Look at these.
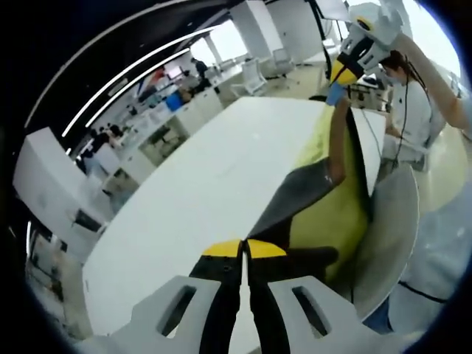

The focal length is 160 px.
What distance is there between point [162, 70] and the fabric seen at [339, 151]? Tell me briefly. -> Around 7.47 m, point to point.
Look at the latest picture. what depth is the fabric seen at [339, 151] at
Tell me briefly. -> About 0.16 m from the camera.
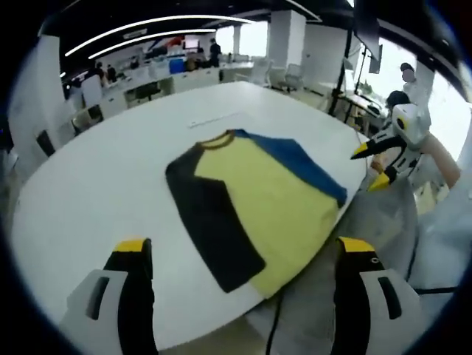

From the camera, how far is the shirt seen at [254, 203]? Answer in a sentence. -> It's 0.33 m away.
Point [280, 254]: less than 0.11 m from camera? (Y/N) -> N
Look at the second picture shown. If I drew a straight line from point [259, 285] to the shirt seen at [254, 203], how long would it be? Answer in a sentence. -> That's roughly 0.17 m.
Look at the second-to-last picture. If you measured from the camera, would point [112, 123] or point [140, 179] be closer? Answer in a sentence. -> That's point [140, 179].
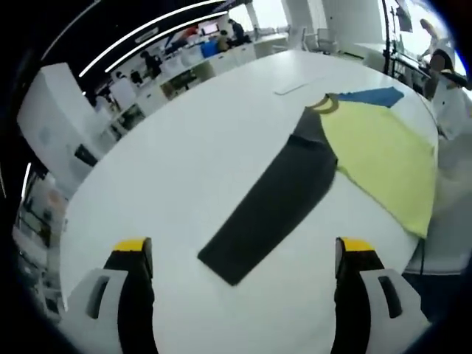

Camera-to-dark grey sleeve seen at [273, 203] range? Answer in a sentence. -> I'd estimate 0.27 m.
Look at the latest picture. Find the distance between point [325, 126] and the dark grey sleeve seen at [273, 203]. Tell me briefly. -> Just about 0.24 m.
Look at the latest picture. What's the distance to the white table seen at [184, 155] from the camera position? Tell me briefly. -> Estimated at 0.43 m.
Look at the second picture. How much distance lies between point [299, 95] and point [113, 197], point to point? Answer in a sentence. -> It comes to 4.51 m.
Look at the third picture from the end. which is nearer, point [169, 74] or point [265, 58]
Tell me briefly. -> Point [265, 58], it seems.
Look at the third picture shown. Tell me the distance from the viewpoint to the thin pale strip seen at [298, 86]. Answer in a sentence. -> The depth is 0.51 m.
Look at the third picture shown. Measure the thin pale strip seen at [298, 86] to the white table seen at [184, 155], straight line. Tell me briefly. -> Straight line: 0.48 m.
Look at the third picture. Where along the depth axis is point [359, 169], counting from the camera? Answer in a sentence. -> The camera is 0.25 m from point [359, 169].
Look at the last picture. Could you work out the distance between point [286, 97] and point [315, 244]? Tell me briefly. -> roughly 0.46 m
